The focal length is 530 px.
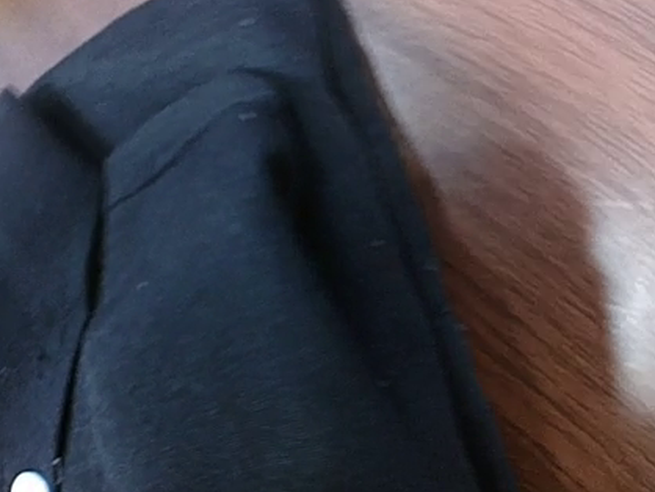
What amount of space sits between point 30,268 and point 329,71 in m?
0.082

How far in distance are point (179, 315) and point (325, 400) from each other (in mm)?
29

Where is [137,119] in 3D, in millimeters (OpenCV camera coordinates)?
(-44, -30, 117)

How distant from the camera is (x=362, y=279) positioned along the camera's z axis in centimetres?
9.5

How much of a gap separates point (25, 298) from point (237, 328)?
0.061 meters

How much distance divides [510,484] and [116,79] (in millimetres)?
126

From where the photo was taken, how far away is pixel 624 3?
0.297 feet

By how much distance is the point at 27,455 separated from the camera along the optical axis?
0.105m

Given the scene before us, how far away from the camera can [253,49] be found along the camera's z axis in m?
0.111

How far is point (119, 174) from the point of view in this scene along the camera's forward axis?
0.112 meters

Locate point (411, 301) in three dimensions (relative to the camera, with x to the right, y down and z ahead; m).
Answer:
(0.015, 0.010, 0.096)

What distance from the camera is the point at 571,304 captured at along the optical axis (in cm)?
9.3

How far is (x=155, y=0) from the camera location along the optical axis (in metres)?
0.125

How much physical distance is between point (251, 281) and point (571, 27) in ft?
0.265

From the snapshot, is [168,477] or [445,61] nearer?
[168,477]

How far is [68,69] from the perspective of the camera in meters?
0.125

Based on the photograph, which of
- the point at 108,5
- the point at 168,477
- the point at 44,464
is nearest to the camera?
the point at 168,477

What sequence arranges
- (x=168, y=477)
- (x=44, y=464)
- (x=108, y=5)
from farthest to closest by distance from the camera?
1. (x=108, y=5)
2. (x=44, y=464)
3. (x=168, y=477)

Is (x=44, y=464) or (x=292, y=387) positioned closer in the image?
(x=292, y=387)

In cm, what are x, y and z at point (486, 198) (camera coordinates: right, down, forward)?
(3.1, -0.9, 10.1)

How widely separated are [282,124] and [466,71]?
0.040 meters

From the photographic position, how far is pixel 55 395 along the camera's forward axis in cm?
10.6

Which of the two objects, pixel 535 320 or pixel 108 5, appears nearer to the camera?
pixel 535 320
